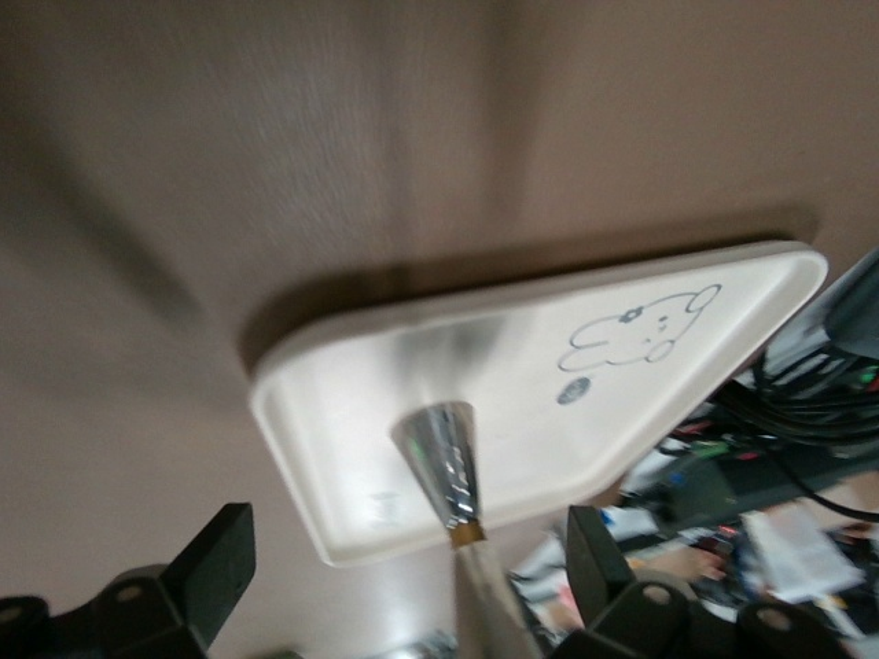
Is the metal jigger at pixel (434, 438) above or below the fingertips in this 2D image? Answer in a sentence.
The metal jigger at pixel (434, 438) appears above the fingertips in the 2D image.
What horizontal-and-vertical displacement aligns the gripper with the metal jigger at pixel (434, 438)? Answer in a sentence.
Before approaching the metal jigger at pixel (434, 438), the arm must first move 0.2 inches right and 0.5 inches up.
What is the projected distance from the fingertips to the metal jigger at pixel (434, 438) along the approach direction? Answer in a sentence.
Along where the gripper points, the separation between its tips and the metal jigger at pixel (434, 438) is 2.6 inches.
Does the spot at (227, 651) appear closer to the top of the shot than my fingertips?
No.
